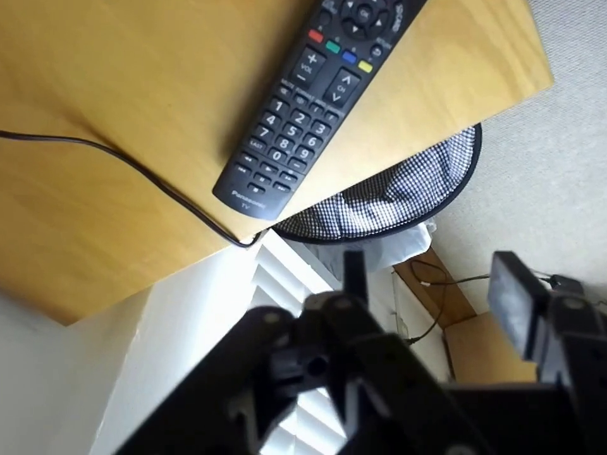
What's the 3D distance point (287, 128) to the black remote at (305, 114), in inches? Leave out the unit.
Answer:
0.6
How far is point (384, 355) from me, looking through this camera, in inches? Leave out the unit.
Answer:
3.7
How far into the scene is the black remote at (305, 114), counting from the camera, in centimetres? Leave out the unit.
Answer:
28.5
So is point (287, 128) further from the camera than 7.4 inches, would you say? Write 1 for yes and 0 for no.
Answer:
1
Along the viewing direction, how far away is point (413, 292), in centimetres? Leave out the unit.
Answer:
151.9
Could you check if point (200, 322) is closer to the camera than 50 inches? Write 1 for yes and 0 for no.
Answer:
1
